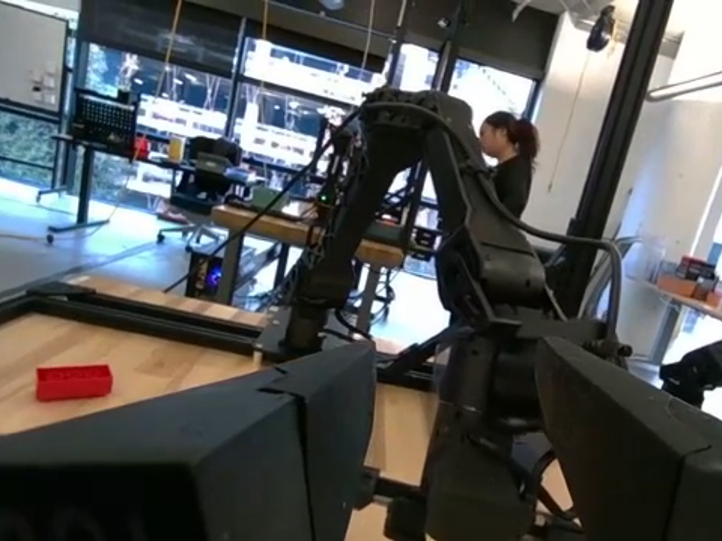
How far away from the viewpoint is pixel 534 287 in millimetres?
340

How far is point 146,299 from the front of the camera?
804mm

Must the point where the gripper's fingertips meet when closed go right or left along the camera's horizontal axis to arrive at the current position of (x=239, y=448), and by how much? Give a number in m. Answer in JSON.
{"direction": "left", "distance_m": 0.033}

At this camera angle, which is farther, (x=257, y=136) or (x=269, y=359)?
(x=257, y=136)

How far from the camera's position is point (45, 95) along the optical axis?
13.260ft

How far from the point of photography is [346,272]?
669 millimetres

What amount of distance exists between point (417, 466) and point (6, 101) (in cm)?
475.0

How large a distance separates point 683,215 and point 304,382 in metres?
4.478

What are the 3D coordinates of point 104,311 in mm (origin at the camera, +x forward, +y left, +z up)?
(723, 358, -58)

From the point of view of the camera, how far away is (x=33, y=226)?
154.57 inches

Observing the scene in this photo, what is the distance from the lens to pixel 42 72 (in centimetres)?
401.6

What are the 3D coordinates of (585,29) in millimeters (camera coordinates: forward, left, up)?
(3948, -1907, 2051)

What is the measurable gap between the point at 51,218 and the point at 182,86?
148.8 centimetres

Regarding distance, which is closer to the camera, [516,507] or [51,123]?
[516,507]

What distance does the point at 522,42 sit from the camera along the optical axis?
167.11 inches

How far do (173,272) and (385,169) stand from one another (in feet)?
10.997

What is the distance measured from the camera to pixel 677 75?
12.110 ft

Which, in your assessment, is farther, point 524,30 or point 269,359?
point 524,30

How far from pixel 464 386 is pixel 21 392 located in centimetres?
45.8

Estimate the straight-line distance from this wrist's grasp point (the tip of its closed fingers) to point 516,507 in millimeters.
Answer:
201

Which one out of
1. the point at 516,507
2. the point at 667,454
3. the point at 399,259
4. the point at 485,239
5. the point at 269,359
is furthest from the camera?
the point at 399,259

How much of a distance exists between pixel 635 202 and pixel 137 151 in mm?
4092

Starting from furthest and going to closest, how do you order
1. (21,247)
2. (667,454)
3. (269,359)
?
(21,247) > (269,359) > (667,454)

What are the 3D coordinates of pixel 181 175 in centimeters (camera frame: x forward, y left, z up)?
(378.8, 132.6, 71.2)

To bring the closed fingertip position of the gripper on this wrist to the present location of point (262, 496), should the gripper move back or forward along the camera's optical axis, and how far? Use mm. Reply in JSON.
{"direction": "back", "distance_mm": 58}

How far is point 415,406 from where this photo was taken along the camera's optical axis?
0.661 meters

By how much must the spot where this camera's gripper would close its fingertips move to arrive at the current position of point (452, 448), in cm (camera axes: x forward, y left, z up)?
(19.1, -3.6, -9.1)
